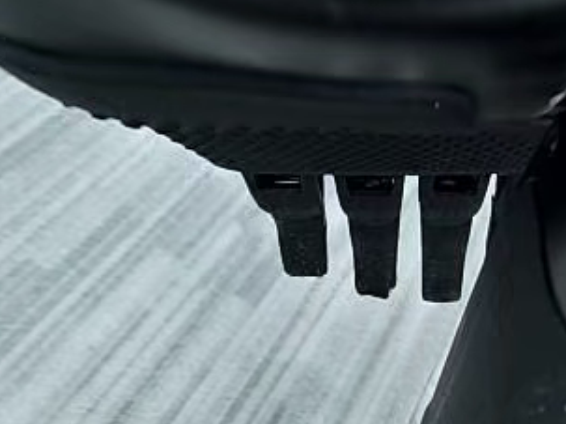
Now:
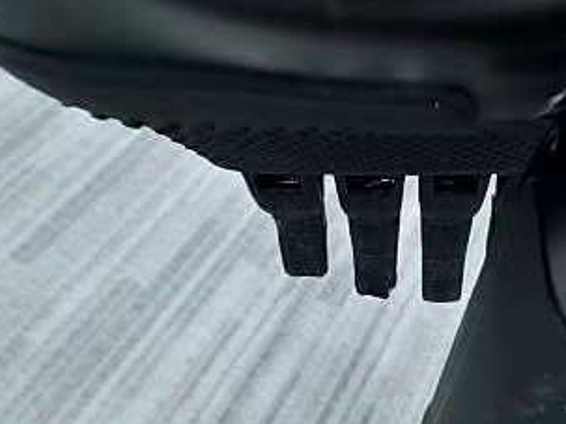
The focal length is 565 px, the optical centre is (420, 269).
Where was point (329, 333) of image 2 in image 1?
[245, 328]
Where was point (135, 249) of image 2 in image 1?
[41, 230]
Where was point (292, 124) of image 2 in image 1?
on the gripper
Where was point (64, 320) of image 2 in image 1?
out of view
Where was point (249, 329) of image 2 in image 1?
[159, 320]
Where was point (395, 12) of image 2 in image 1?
on the gripper
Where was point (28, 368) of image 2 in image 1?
out of view
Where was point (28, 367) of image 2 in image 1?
out of view
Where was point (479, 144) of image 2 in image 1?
on the gripper
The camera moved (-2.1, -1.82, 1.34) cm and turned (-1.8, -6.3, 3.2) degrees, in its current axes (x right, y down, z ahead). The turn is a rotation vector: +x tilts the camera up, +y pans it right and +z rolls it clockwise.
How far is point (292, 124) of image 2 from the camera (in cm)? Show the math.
Match in image 1: it moves with the camera, so can't triangulate
Estimated depth: about 6.4 cm
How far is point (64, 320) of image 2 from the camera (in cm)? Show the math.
Match in image 1: out of view, so can't triangulate
Estimated depth: about 58.1 cm
